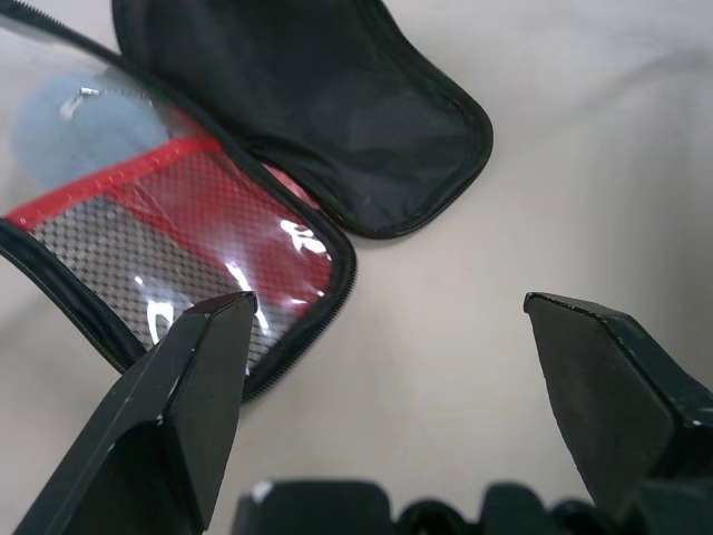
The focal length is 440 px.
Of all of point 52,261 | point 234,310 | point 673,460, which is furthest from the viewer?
point 52,261

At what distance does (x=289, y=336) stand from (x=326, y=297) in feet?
0.093

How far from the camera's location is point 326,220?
244mm

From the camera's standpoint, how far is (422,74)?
295mm

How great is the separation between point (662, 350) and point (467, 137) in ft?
0.734

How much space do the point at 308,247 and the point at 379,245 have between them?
0.129ft

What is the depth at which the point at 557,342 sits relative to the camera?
0.298ft

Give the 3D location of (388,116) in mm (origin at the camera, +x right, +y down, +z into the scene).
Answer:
(20, -97, 278)

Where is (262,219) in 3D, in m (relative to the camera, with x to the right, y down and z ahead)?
(-0.049, -0.026, 0.232)

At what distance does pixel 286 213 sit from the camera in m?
0.240

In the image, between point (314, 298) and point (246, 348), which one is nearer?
point (246, 348)

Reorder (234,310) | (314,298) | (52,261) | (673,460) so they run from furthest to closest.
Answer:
(314,298)
(52,261)
(234,310)
(673,460)

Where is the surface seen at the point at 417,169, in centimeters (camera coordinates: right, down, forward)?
(3.6, -5.9, 26.0)

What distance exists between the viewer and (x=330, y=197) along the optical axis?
24.9cm

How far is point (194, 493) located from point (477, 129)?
261 millimetres

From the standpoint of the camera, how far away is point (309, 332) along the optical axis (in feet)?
0.691

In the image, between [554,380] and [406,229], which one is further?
[406,229]

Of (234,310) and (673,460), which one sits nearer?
(673,460)

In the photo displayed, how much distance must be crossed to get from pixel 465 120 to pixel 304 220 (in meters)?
0.123

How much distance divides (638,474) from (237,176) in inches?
8.57

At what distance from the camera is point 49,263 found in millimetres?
151

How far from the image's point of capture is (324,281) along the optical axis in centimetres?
22.6

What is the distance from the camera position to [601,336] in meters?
0.075
